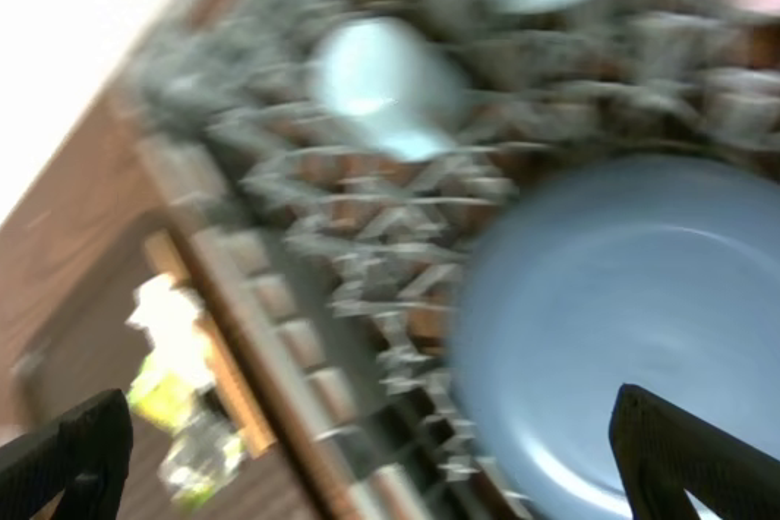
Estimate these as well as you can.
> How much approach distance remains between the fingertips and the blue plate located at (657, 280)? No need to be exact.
0.10 meters
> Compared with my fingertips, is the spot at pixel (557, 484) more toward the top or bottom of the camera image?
bottom
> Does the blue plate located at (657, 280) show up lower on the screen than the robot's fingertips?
no
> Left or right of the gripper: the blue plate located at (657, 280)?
right
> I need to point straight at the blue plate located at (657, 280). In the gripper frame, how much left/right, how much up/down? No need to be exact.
right by 0.12 meters and down by 0.02 meters
